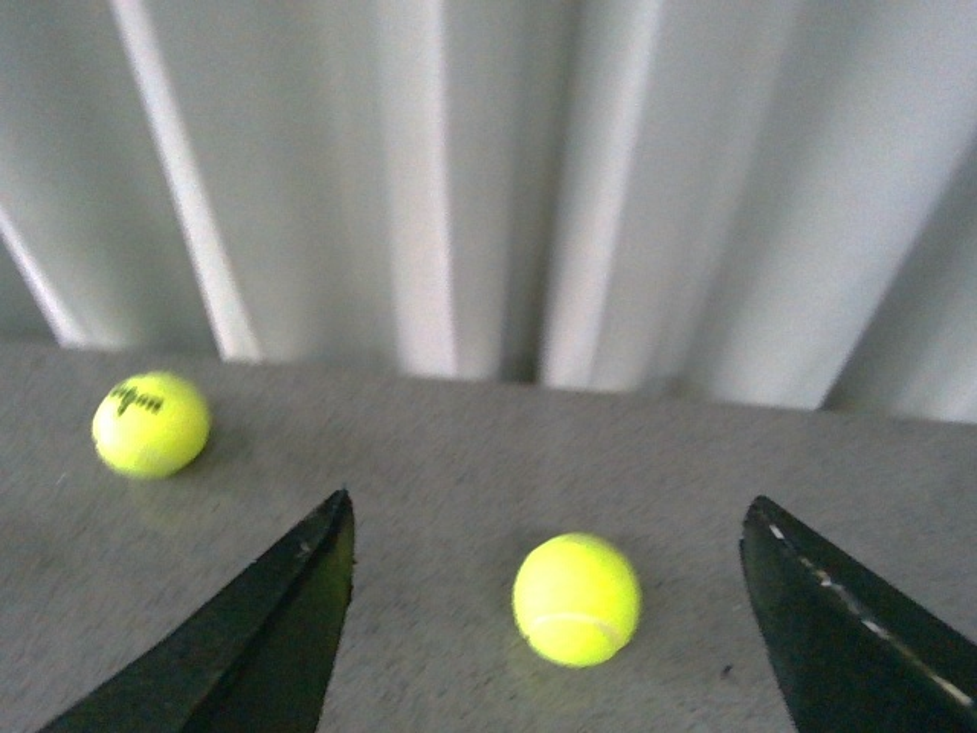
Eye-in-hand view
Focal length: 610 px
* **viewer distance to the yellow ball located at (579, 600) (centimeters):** 30.0
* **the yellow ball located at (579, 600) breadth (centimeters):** 6.9
